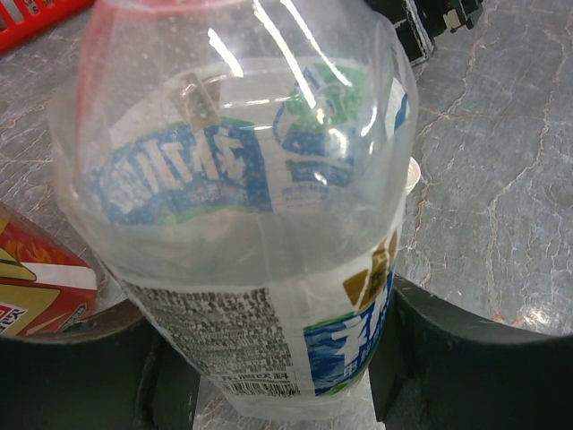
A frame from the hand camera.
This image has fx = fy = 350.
Q1. i need the depth for pixel (x=124, y=302)
Use centimetres. Leave out the unit.
A1. 9.5

Q2. How far off is pixel (x=543, y=245) from whoever took this picture in centimetres? Leave out the unit.
A2. 22.1

Q3. Could you estimate how far pixel (x=445, y=360) is from the camera in centimetres? Leave out the unit.
A3. 6.2

Q4. From the camera's point of view, is pixel (x=525, y=194) or pixel (x=551, y=318) farther away?
A4. pixel (x=525, y=194)

Q5. How far does the camera sit from pixel (x=469, y=273) in centimetres? Leave out the unit.
A5. 21.0

